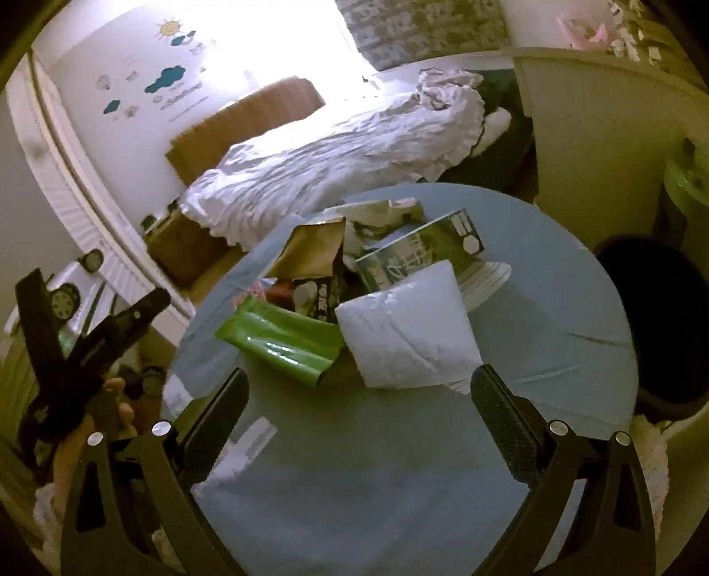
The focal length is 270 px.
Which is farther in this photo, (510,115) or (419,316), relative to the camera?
(510,115)

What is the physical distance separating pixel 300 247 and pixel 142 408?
458mm

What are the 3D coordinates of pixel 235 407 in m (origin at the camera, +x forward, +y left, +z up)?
(0.088, 0.044, -0.040)

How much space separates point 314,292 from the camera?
25.8 centimetres

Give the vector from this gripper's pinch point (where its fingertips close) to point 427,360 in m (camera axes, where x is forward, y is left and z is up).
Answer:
(0.079, -0.055, -0.015)

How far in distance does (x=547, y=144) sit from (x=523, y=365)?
0.601 meters

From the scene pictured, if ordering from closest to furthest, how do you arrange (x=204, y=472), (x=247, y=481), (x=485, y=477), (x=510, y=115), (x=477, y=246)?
(x=204, y=472), (x=485, y=477), (x=247, y=481), (x=477, y=246), (x=510, y=115)

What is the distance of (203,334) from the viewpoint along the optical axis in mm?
362

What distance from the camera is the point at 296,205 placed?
2.605 ft

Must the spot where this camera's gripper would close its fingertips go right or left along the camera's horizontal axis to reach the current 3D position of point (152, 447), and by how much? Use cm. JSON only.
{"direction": "left", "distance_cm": 5.5}

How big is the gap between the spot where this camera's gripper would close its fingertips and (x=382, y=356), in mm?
87

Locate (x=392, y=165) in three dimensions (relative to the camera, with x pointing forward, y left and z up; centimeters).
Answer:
(68.4, -9.8, 35.7)

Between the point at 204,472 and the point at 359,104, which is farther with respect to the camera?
the point at 359,104

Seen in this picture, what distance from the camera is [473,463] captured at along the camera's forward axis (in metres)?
0.151

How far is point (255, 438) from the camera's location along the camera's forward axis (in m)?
0.225

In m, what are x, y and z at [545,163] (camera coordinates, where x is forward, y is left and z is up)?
(0.507, -0.471, 0.332)

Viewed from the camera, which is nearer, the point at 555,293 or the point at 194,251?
the point at 555,293

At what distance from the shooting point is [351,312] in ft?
0.740

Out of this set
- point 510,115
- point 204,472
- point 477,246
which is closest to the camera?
point 204,472

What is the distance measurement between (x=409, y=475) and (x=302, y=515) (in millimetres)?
91

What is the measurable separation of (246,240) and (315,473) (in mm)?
1195

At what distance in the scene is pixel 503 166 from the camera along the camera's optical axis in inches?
36.82

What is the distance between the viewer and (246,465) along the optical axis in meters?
0.207

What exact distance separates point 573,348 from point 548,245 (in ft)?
0.414

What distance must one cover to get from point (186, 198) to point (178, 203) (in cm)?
16.8

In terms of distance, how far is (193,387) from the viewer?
297 mm

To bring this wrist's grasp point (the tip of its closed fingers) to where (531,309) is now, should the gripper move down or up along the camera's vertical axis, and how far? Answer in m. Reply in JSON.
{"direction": "up", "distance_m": 0.025}
